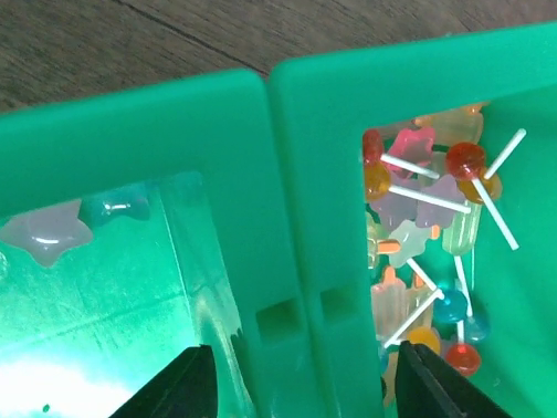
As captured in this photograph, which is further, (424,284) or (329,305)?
(424,284)

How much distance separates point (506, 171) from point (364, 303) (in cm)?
11.9

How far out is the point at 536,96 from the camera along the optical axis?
5.43 inches

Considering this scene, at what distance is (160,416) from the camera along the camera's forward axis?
0.063m

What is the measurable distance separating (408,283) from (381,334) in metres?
0.023

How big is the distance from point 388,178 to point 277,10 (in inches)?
2.48

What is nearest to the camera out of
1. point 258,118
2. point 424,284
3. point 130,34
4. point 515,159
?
point 258,118

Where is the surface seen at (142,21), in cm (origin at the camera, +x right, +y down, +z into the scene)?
(-3.6, -4.9, 11.6)

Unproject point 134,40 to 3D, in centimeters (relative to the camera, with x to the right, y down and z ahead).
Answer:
(-3.8, -4.5, 11.7)

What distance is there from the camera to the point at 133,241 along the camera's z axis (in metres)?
0.129

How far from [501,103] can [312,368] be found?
5.04 inches

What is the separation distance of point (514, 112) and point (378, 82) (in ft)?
0.380

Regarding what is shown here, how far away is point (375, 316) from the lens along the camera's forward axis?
0.168m

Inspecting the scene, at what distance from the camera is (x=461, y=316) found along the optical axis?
0.179 meters

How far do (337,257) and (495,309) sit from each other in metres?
0.148

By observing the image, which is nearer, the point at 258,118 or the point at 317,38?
the point at 258,118

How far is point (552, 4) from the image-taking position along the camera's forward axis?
166 mm

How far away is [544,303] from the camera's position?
0.157 metres

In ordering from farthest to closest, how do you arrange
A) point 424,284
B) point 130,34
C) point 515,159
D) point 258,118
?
point 424,284
point 515,159
point 130,34
point 258,118

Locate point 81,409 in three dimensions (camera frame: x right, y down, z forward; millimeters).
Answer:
(-62, 63, 138)

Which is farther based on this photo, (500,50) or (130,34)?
(130,34)

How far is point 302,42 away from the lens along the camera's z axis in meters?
0.133

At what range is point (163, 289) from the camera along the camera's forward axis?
13.7 centimetres
